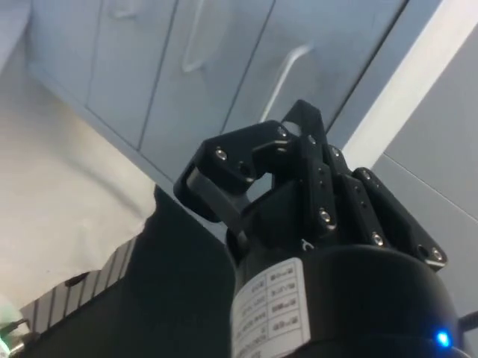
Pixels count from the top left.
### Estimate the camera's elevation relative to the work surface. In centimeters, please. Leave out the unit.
38.7

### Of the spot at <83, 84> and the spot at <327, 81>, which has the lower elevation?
spot at <83, 84>

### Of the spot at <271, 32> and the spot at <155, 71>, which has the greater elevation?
spot at <271, 32>

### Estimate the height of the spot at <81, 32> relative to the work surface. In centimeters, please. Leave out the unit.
7.0

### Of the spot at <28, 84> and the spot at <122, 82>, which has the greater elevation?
spot at <122, 82>

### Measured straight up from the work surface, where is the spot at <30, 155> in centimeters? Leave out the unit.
0.0

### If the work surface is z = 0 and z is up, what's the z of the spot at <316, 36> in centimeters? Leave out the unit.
28.0

